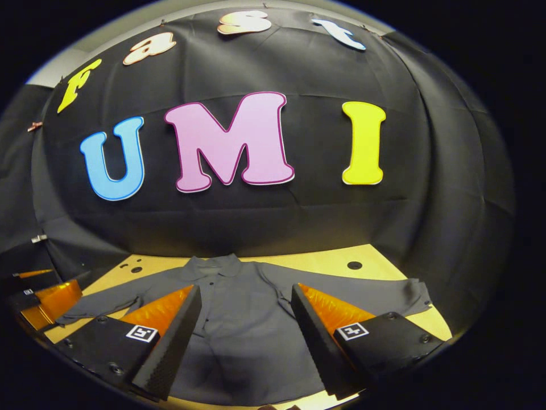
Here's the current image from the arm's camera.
[request] Depth to the point at [331, 240], please.
(1) 27.3 inches (2) 13.3 inches
[reply] 1
[request] What is the Euclidean distance between the point at [277, 148] and the point at [228, 78]?
(1) 5.4 inches (2) 11.8 inches (3) 56.4 inches (4) 25.8 inches
[reply] 2
[request] Next: the point at [391, 190] or the point at [118, 203], which is closer to the camera?
(1) the point at [391, 190] (2) the point at [118, 203]
[reply] 2
